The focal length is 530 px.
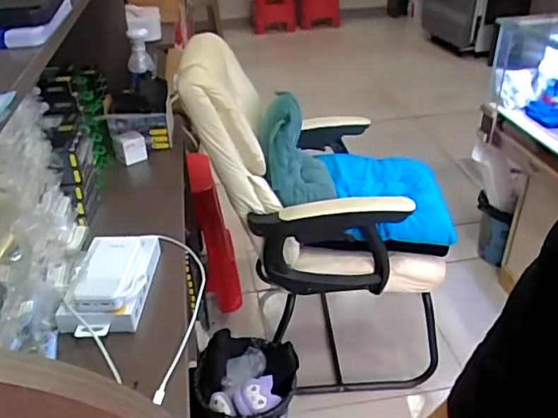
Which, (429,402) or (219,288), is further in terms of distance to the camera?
(219,288)

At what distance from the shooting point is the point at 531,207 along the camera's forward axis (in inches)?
68.86

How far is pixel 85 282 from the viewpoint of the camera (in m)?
0.753

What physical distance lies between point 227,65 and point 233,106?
0.160m

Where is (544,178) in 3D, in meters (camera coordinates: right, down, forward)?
(0.837, -0.097, 1.674)

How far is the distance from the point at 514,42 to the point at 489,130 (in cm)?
32.6

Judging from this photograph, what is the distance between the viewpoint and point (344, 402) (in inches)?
60.90

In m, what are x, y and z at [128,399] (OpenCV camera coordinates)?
(-0.076, 0.096, 0.266)

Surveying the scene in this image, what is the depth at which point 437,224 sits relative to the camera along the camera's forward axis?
1.356 m

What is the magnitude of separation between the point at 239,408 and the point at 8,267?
0.779 meters

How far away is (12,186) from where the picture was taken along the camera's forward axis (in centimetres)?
68.2

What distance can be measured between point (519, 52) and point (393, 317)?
103.9 centimetres

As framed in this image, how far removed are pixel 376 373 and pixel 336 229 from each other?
62.6 cm

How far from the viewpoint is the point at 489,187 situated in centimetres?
193.0

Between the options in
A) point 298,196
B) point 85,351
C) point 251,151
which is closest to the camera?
point 85,351

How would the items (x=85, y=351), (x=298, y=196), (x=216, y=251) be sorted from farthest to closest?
(x=216, y=251) > (x=298, y=196) > (x=85, y=351)

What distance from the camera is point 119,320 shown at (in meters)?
0.757

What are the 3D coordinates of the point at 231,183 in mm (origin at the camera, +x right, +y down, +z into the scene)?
(-111, -58, 1233)

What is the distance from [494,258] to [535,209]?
31.7 centimetres

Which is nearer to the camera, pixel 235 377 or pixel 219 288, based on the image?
pixel 235 377

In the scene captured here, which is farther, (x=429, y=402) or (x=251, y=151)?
(x=429, y=402)

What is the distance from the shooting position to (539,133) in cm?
165.4

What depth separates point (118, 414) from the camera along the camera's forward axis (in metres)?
0.257
